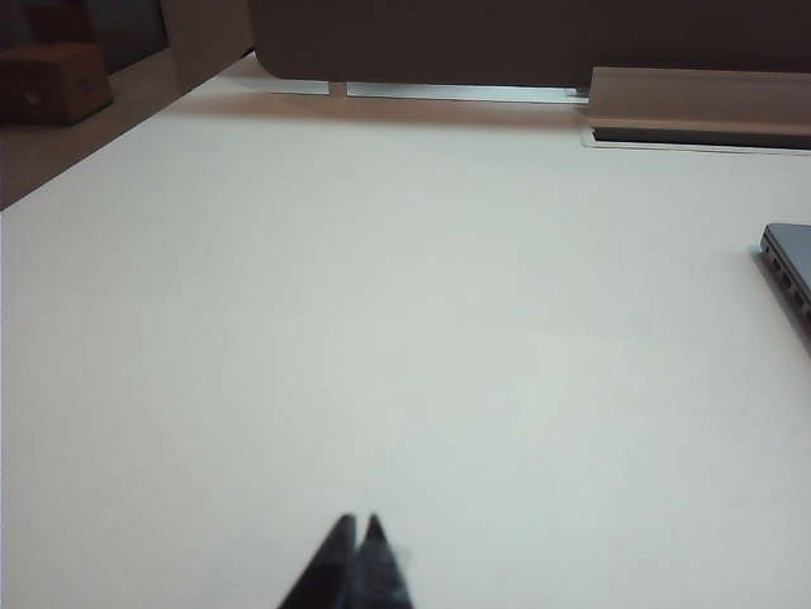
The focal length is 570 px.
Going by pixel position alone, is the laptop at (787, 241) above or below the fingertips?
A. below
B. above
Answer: B
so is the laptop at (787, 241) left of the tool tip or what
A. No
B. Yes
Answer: A
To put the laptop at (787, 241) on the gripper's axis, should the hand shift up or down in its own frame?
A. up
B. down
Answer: B
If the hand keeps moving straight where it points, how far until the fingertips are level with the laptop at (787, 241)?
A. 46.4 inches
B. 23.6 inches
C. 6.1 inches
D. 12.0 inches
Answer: D
